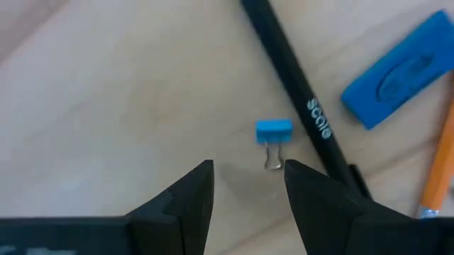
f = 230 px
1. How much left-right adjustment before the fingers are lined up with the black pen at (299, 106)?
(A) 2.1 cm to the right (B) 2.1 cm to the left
A
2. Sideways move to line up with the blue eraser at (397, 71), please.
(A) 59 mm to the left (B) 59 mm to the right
B
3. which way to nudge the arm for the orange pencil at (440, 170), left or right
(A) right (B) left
A
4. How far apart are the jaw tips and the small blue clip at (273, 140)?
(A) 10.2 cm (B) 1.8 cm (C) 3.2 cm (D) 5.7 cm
B
